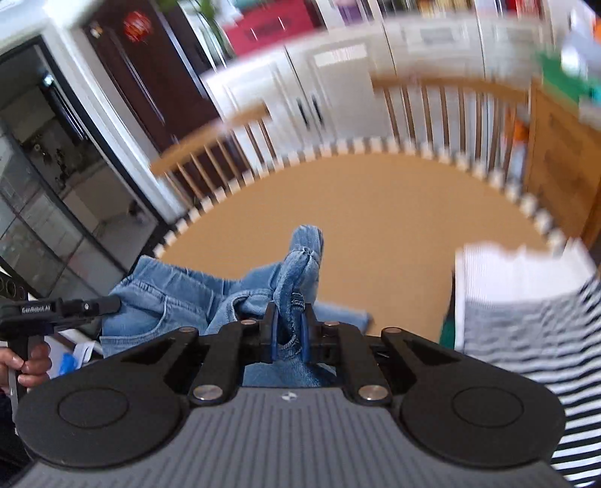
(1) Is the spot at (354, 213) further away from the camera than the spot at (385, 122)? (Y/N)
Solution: N
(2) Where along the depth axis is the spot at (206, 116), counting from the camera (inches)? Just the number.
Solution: 72.8
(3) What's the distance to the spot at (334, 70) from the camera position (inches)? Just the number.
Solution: 41.2
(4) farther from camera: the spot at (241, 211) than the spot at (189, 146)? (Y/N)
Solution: N
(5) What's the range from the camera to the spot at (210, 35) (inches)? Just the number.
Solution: 42.0
